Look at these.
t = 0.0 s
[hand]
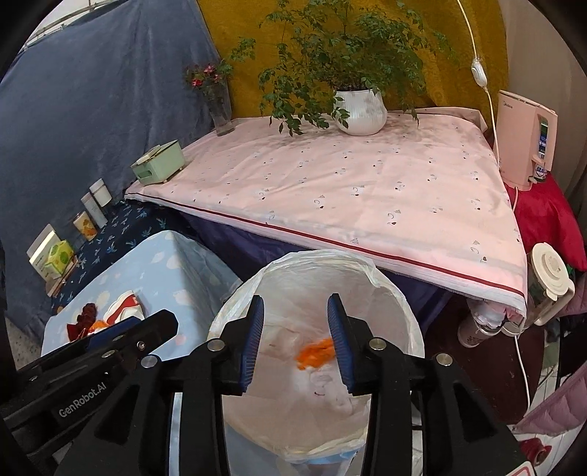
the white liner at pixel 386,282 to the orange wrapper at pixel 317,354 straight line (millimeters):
201
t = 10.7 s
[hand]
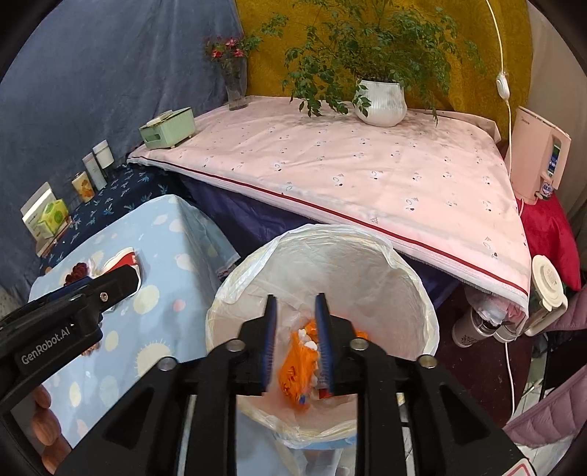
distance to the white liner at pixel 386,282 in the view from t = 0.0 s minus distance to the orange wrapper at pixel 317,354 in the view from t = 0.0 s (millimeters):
-119
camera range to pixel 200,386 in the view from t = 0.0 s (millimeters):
57
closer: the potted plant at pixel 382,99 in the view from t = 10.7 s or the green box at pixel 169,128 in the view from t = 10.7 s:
potted plant
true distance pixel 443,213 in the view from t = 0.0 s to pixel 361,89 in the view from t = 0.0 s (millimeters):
472
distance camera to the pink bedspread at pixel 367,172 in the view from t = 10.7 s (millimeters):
369
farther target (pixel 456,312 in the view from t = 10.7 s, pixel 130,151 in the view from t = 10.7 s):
pixel 130,151 in the view from t = 10.7 s
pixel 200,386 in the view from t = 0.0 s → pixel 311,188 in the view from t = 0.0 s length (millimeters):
386
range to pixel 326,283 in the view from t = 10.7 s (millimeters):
363
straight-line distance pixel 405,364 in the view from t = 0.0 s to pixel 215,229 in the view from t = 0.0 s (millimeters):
854
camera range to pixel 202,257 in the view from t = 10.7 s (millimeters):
425
